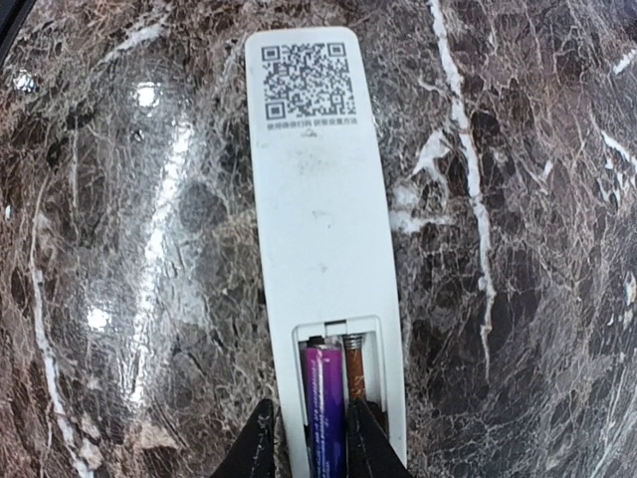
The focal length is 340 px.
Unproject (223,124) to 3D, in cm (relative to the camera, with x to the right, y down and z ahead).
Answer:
(-2.9, -3.9, 11.0)

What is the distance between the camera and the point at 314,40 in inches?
3.59

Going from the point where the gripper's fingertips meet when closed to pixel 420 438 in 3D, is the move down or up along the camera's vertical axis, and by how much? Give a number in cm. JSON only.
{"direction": "down", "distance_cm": 2.2}

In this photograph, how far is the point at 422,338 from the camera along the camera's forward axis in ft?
0.359

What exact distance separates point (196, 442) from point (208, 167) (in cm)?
9.7

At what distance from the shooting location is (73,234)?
104mm

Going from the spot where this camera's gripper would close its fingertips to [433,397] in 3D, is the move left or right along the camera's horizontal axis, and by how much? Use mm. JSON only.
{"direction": "right", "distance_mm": 44}

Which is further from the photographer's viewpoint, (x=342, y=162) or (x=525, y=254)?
(x=525, y=254)

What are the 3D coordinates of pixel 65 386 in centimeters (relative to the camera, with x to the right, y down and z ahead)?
(-9.4, 5.7, 10.0)

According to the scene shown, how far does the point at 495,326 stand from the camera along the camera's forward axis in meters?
0.111

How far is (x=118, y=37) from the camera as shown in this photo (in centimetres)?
10.9

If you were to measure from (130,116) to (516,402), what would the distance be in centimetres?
18.6

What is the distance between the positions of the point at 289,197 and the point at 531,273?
9.9cm

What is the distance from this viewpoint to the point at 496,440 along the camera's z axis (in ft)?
0.357

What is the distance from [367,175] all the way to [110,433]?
0.129 m

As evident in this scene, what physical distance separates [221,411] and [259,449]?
42 millimetres

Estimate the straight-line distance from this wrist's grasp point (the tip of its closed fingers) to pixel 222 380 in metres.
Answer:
0.032

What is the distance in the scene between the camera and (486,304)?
4.39 inches

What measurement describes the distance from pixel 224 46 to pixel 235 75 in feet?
0.048

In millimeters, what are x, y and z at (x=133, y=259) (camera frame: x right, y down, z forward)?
(-59, 7, 105)

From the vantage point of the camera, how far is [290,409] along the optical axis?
0.085 m

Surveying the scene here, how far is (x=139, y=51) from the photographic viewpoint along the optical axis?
109mm

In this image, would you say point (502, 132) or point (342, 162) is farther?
point (502, 132)

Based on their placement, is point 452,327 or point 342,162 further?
point 452,327

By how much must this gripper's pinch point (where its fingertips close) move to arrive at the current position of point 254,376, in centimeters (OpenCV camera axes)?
(-1.8, -0.7, 1.2)
